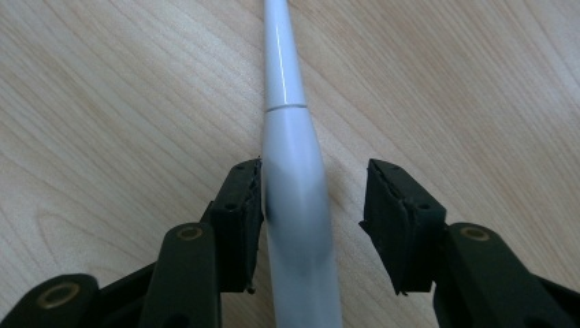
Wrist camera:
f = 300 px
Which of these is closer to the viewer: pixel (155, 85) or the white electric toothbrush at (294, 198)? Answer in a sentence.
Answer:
Looking at pixel (155, 85) and the white electric toothbrush at (294, 198), what sits nearer the lens is the white electric toothbrush at (294, 198).
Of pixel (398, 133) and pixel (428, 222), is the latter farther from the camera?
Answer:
no
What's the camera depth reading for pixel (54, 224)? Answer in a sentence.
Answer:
The camera is separated from pixel (54, 224) by 0.114 meters.
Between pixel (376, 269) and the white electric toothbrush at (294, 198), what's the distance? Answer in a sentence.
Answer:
Going straight from pixel (376, 269) to the white electric toothbrush at (294, 198) covers 0.064 meters.
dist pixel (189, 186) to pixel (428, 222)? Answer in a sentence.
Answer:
The vector from pixel (189, 186) to pixel (428, 222) has a length of 0.089 meters.
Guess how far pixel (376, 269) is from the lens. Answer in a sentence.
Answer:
Measured from the camera, pixel (376, 269) is 0.128 meters away.
